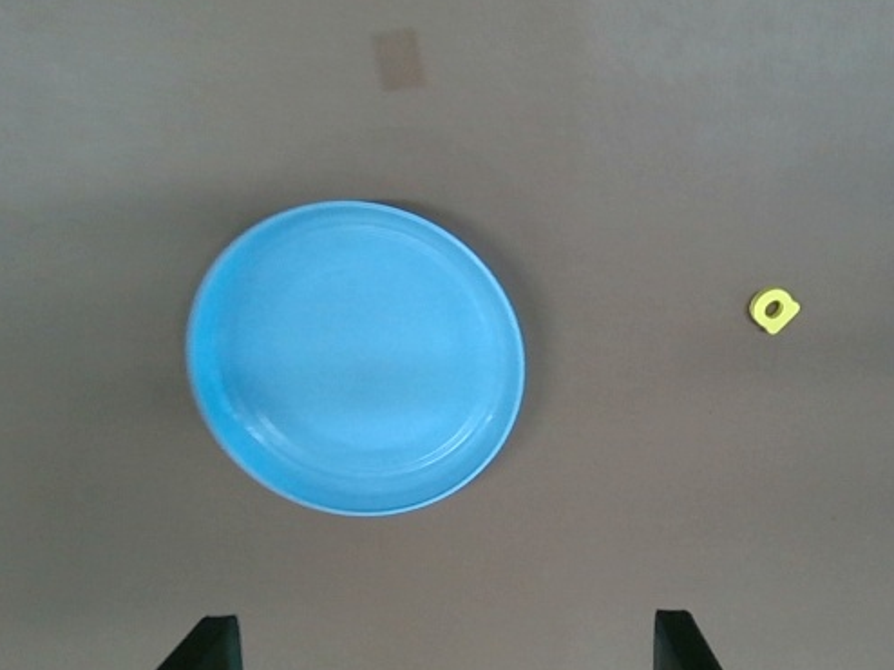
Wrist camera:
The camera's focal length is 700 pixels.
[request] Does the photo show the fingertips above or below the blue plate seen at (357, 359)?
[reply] below
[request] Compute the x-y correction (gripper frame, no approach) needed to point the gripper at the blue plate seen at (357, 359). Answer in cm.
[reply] 7.5 left, 4.2 up
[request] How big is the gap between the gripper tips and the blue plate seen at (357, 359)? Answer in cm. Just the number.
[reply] 28.6
